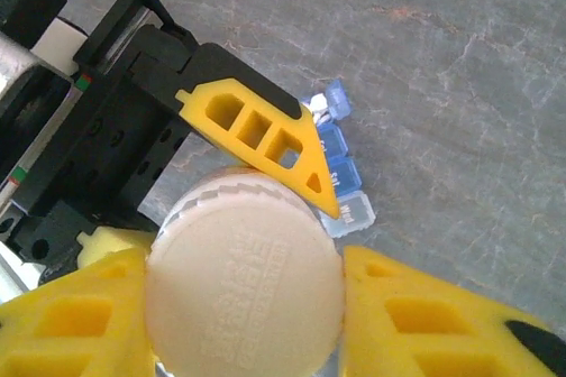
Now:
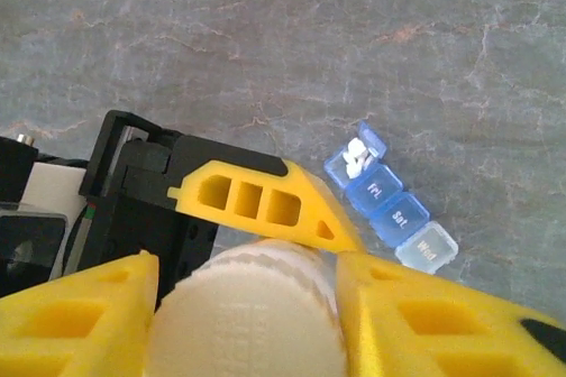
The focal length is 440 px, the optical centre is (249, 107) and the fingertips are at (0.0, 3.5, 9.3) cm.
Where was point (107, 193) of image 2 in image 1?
[109, 70]
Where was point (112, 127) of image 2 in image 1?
[131, 3]
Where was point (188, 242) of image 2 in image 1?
[157, 144]
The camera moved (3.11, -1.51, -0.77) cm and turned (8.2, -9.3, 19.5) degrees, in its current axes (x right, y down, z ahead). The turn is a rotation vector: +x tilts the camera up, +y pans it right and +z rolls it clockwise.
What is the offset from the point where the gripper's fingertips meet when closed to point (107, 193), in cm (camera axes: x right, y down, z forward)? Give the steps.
Match in image 1: (109, 70)
Lens distortion: small
With the camera's turn undone = (109, 70) rotated by (-8.2, 9.3, -19.5) degrees = (189, 168)
Disparity in x = 189 − 107 = 82 px
Pixels from centre = 189 − 249 = -60 px
Depth = (focal length × move right − pixels from centre × move ahead) / disparity = (440 × 3.11 − (-60) × (-0.77)) / 82 = (1368.4 − 46.2) / 82 = 1322.2 / 82 = 16.1 cm
Right of the camera = (x − centre x) × depth / focal length = (107 − 249) × 16.1 / 440 = -5.2 cm
Down from the camera = (y − centre y) × depth / focal length = (193 − 107) × 16.1 / 440 = 3.1 cm
From the fingertips = (right, down, depth) − fingertips = (-5.2, 3.1, 16.1) − (0.0, 3.5, 9.3) = (-5.2, -0.4, 6.8) cm
Between the fingers? no
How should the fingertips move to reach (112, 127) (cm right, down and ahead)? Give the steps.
Match in image 1: (131, 3)
Lens distortion: small
With the camera's turn undone = (131, 3) rotated by (-8.2, 9.3, -19.5) degrees = (189, 100)
Disparity in x = 189 − 112 = 77 px
Pixels from centre = 189 − 249 = -60 px
Depth = (focal length × move right − pixels from centre × move ahead) / disparity = (440 × 3.11 − (-60) × (-0.77)) / 77 = (1368.4 − 46.2) / 77 = 1322.2 / 77 = 17.2 cm
Right of the camera = (x − centre x) × depth / focal length = (112 − 249) × 17.2 / 440 = -5.4 cm
Down from the camera = (y − centre y) × depth / focal length = (127 − 107) × 17.2 / 440 = 0.8 cm
From the fingertips = (right, down, depth) − fingertips = (-5.4, 0.8, 17.2) − (0.0, 3.5, 9.3) = (-5.4, -2.7, 7.9) cm
Between the fingers? no
